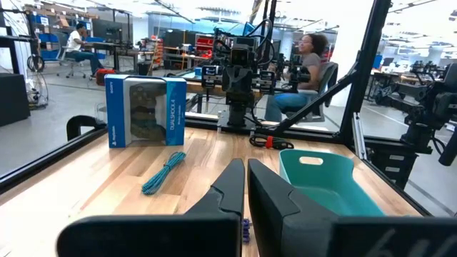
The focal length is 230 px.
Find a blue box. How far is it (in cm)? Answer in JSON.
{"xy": [145, 98], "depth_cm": 55.0}
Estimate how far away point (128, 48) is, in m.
4.539
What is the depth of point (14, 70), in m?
3.181
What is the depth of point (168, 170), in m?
0.475
